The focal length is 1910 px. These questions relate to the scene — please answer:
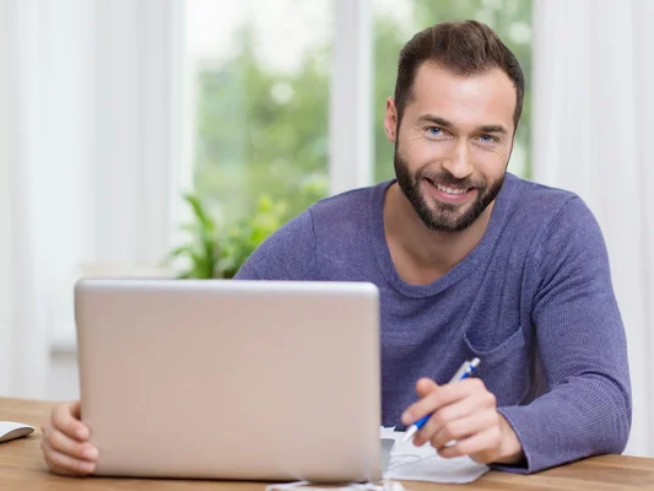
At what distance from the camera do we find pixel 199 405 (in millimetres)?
2311

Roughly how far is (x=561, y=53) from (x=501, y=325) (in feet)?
7.21

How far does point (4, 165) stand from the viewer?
6.84 metres

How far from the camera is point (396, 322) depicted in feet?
11.6

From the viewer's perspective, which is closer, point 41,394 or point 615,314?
point 615,314

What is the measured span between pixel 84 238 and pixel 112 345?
5.07 meters

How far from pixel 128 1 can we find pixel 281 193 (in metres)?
0.94

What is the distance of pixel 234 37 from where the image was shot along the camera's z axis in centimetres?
722

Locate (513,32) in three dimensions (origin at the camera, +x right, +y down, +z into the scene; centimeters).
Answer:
(62, -71, 636)

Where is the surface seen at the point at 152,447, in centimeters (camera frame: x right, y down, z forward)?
(-22, 25, 238)

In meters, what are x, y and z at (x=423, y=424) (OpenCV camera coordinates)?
(0.12, 0.23, 2.44)

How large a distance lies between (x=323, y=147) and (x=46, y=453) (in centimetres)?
454

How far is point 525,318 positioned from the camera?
11.2 ft

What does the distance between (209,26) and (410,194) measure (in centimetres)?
385

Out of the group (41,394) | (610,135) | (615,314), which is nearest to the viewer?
(615,314)

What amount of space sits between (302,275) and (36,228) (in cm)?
341

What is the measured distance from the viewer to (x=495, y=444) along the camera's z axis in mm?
2443

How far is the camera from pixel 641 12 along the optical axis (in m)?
5.36

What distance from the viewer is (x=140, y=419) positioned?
2349 mm

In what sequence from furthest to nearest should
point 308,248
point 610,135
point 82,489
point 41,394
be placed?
point 41,394, point 610,135, point 308,248, point 82,489

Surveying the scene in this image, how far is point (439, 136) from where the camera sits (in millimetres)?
3394

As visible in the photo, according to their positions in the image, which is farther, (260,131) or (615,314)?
(260,131)
